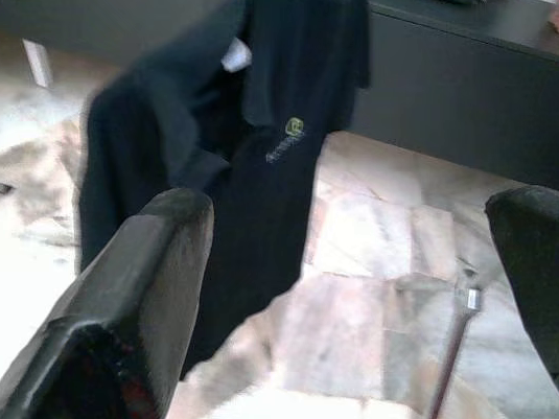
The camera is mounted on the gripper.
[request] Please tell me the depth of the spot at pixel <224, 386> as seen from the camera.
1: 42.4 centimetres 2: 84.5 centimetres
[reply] 2
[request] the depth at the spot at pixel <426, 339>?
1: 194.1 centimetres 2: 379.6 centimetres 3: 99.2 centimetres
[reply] 3
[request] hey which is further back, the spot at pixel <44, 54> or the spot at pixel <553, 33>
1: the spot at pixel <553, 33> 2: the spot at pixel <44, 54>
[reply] 2
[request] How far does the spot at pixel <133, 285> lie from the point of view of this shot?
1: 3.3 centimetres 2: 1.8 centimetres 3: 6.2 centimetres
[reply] 3
